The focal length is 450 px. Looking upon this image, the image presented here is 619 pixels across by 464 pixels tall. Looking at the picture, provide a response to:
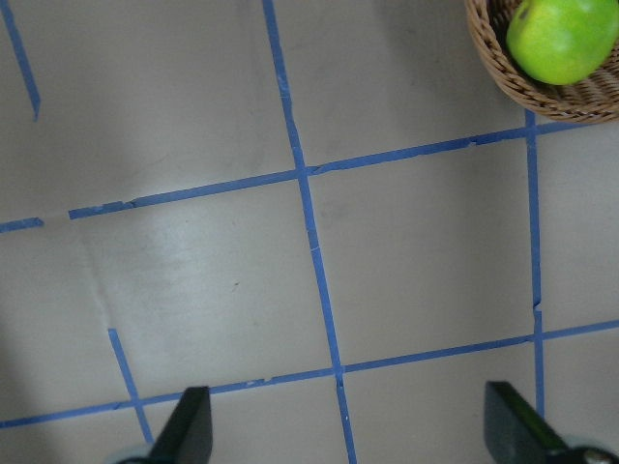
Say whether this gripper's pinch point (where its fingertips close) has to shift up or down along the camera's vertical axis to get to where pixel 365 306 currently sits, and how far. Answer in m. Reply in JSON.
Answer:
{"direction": "down", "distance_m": 0.027}

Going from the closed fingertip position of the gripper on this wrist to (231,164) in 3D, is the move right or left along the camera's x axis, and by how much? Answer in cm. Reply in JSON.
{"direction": "left", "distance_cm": 9.3}

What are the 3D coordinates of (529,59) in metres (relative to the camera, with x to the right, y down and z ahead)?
(0.183, -0.145, 0.377)

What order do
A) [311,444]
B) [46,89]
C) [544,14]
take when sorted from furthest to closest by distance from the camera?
[311,444] > [46,89] > [544,14]

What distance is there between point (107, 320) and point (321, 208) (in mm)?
273

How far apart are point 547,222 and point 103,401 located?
549 mm

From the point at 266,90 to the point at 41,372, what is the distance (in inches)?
16.45

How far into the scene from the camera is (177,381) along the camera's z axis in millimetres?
532

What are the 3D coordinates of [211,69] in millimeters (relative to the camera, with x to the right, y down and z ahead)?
(-96, -156, 431)

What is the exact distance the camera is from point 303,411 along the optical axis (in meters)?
0.547

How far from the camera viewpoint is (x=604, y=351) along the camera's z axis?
20.91 inches

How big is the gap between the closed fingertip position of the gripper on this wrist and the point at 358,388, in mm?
403

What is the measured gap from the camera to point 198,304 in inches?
19.82

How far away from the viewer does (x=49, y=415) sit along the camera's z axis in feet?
1.784

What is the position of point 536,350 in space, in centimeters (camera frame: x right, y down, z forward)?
(26.5, 13.9, 52.9)

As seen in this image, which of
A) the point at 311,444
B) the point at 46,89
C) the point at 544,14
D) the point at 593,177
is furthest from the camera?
the point at 311,444

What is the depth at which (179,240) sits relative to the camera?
0.481 m

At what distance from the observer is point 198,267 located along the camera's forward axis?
49.0cm

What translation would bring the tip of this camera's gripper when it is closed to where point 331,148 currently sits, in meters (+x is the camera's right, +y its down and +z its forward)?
(0.008, -0.142, 0.295)

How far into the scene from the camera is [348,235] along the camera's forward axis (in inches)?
18.99

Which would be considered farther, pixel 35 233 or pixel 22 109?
pixel 35 233

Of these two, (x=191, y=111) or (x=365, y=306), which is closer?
(x=191, y=111)

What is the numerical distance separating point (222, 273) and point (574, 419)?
470 mm

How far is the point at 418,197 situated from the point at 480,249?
92mm

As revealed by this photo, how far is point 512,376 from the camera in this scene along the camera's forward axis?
1.767 ft

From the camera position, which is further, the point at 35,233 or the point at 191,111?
the point at 35,233

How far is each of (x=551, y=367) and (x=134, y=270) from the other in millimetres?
497
